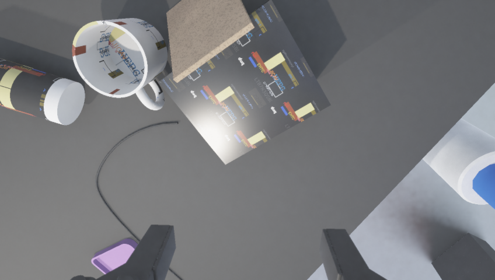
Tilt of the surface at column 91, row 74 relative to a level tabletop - 89°
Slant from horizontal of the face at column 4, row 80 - 35°
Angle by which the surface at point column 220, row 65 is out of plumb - 90°
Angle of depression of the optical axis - 63°
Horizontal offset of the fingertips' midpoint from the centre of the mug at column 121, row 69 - 15.2 cm
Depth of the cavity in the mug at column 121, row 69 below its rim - 6.5 cm
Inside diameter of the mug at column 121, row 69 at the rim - 7.0 cm
